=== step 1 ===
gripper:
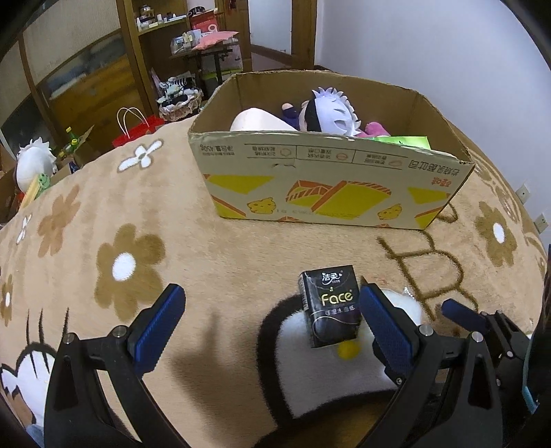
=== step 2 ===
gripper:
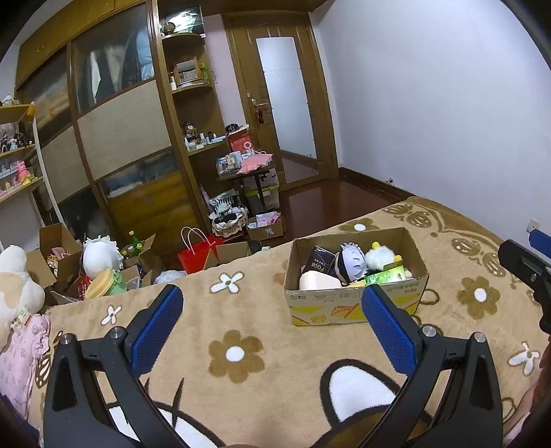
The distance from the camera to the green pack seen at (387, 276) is 32.1 cm.
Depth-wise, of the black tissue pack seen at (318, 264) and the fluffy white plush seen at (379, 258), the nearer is the fluffy white plush.
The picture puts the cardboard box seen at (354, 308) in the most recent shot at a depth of 32.1 cm.
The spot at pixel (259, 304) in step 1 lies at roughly 17.5 cm from the camera.
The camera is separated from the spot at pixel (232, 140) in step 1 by 13.4 cm.
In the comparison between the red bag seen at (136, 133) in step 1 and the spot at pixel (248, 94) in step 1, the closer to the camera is the spot at pixel (248, 94) in step 1.
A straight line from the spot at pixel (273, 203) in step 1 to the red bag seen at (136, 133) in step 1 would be 78.5 cm long.
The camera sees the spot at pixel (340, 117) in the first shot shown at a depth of 20.1 cm.
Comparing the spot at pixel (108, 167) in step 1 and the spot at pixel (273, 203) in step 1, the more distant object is the spot at pixel (108, 167) in step 1.
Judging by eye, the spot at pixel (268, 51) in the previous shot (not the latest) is 167.7 cm from the camera.
